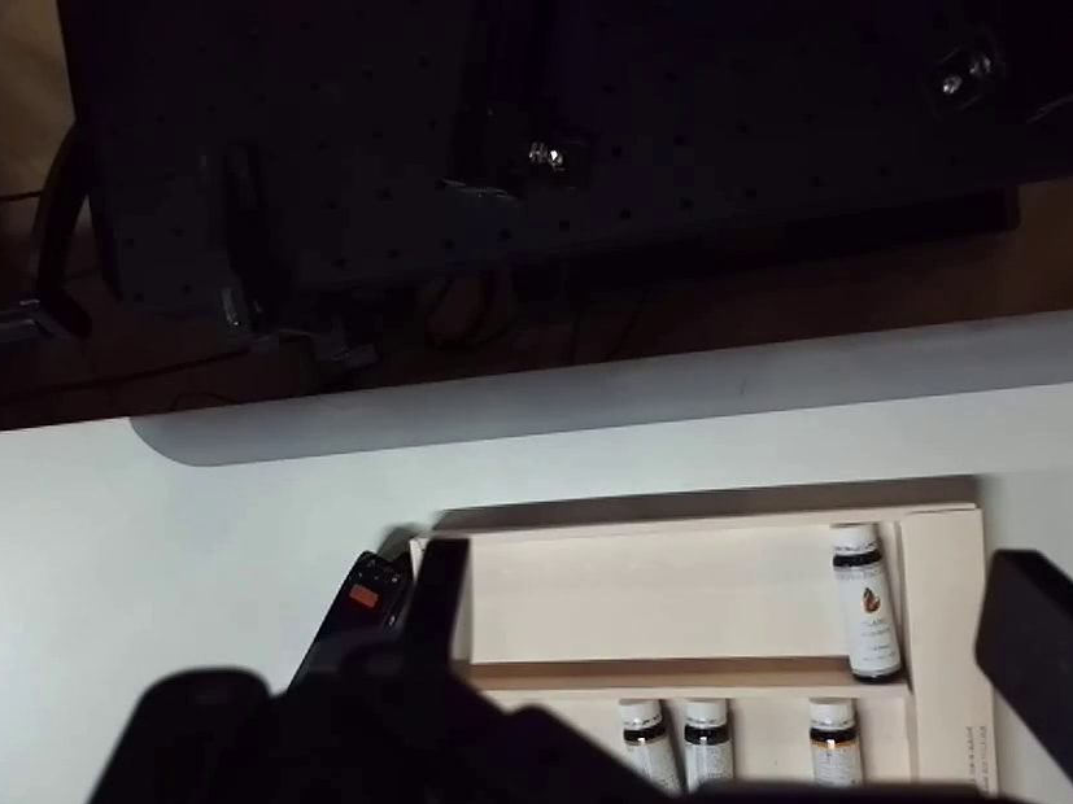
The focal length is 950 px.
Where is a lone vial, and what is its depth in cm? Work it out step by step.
Location: (868, 610)
Endpoints: (852, 523), (878, 680)
Size in the image = √((878 − 852)² + (680 − 523)²) = 159 px
Real size ≈ 7.8 cm
Depth = focal length × real size / size in the image = 950 × 7.8 / 159 = 46.6 cm
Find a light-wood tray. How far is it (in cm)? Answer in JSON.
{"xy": [653, 597], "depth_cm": 51.0}
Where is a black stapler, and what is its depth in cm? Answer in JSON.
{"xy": [354, 610], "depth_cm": 52.0}
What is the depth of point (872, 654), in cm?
46.5
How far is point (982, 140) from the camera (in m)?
0.443
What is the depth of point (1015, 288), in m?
1.167
